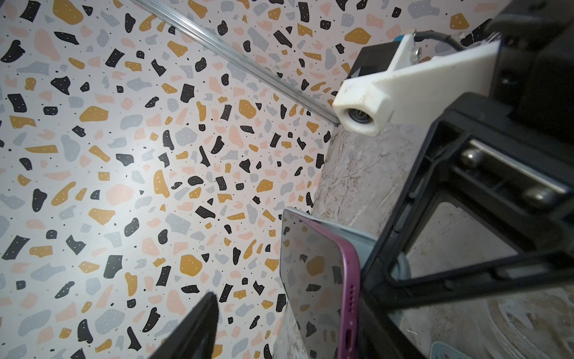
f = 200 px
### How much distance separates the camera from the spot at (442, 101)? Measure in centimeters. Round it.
About 11 cm.

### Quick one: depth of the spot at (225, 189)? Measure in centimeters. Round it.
I'd say 65 cm.

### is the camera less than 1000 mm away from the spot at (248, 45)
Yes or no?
yes

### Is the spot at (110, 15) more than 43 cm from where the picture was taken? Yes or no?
yes

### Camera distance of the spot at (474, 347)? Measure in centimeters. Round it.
25 cm from the camera.

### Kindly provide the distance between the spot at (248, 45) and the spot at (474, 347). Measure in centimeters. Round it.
It's about 80 cm.

